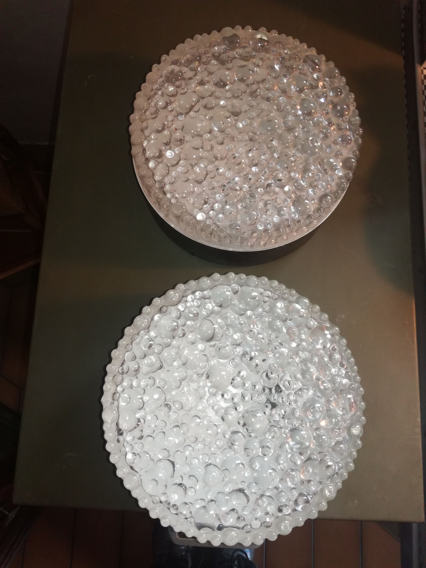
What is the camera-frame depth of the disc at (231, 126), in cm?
60.0
